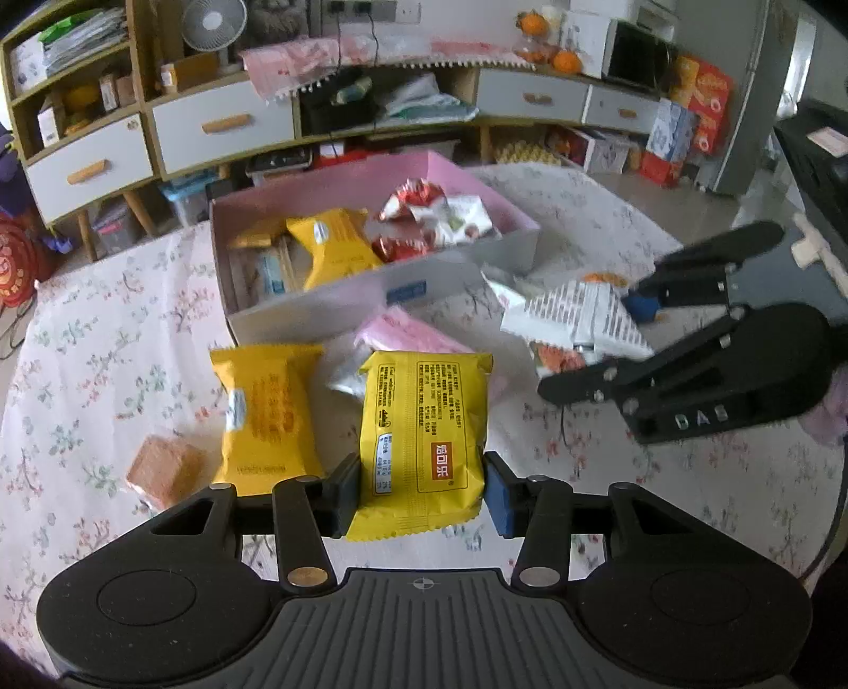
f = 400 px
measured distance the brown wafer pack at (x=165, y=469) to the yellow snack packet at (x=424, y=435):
15.7cm.
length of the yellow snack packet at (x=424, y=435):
7.0cm.
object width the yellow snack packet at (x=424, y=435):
4.4cm.
